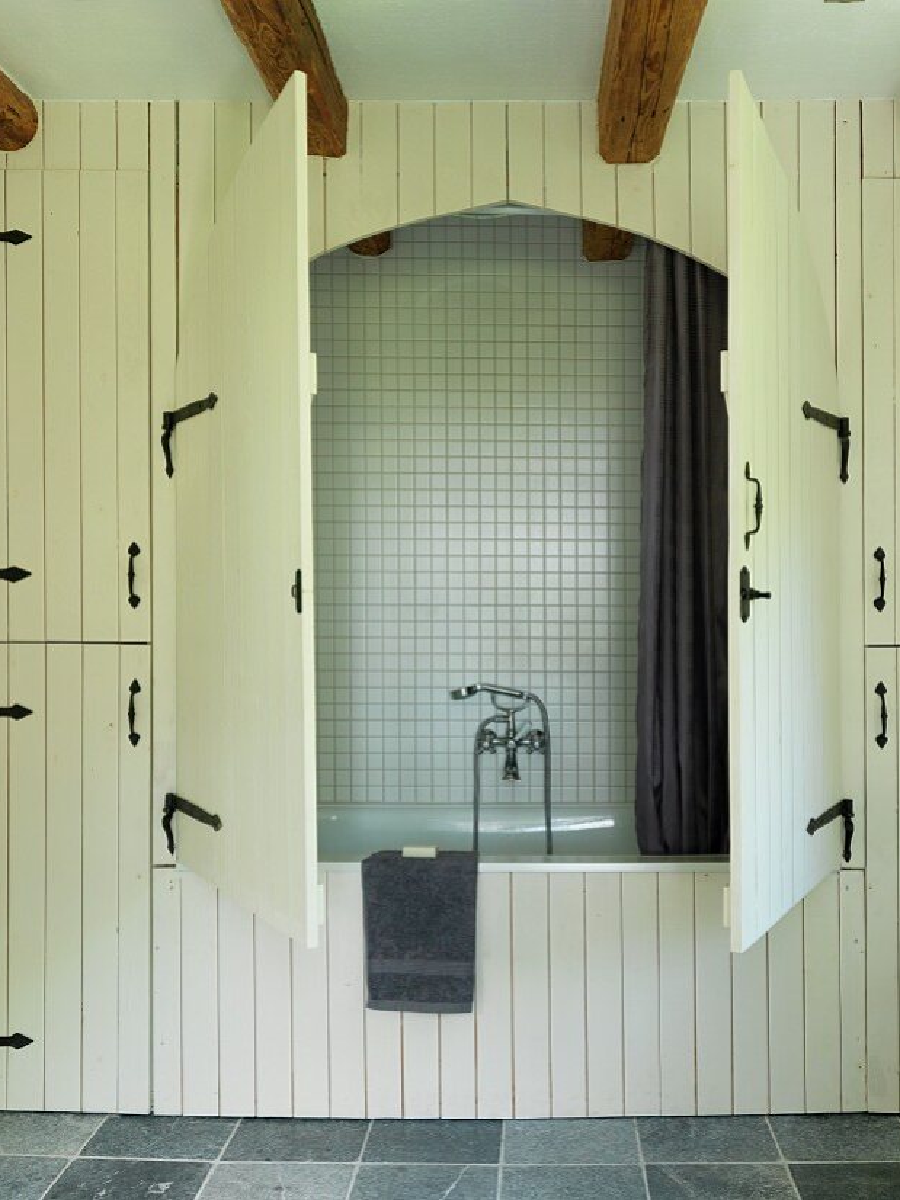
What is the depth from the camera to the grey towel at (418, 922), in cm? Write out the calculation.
Edge pixels: (418, 853), (418, 1013)
Real span across the view ≈ 36.3 cm
Apparent span = 1013 - 853 = 160 px
Focal length ≈ 1210 px
Distance from the camera = focal length * real span / apparent span = 1210 * 36.3 / 160 = 274.5 cm
